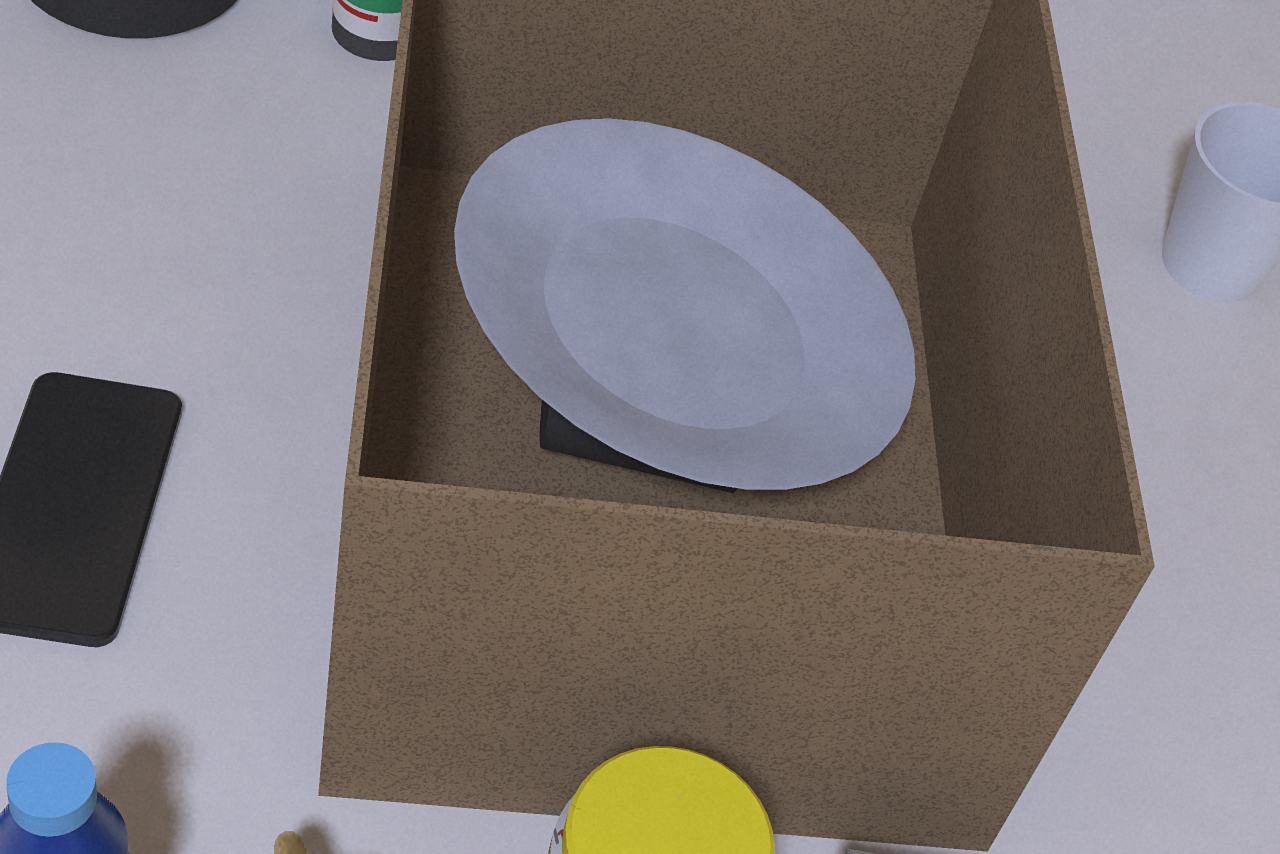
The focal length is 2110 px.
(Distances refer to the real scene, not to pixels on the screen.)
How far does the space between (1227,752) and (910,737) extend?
214 mm

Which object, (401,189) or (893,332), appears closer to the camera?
(893,332)

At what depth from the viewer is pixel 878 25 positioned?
109.2cm

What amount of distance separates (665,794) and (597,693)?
0.256 ft

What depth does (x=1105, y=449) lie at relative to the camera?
0.840m

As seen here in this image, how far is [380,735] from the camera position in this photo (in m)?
0.879

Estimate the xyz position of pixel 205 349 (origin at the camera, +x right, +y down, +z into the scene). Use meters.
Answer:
(-0.219, -0.039, 1.067)

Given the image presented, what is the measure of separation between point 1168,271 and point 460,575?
583 millimetres

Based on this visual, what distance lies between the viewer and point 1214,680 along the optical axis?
103.5cm

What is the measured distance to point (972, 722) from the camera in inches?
34.22

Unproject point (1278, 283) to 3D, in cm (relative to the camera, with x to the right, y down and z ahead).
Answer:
(37.1, -8.3, 122.7)

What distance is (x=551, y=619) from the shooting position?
81.4 cm

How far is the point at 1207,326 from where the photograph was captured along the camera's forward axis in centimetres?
119.4

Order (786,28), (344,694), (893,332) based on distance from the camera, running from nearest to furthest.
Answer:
(344,694) < (893,332) < (786,28)

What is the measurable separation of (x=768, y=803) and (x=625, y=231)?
286mm

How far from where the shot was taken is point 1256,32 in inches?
54.30

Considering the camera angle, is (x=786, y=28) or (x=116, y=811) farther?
(x=786, y=28)
